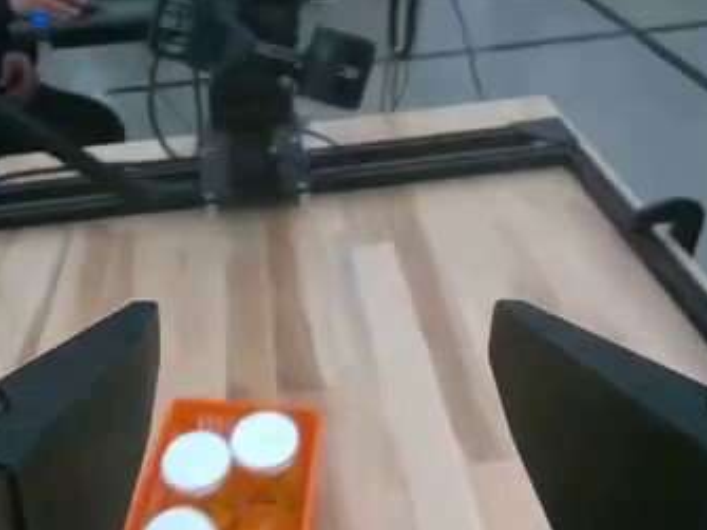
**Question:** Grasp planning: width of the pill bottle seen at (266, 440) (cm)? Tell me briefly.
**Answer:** 4.4 cm or so.

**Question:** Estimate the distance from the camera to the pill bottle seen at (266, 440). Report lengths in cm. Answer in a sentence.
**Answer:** The depth is 45.1 cm.

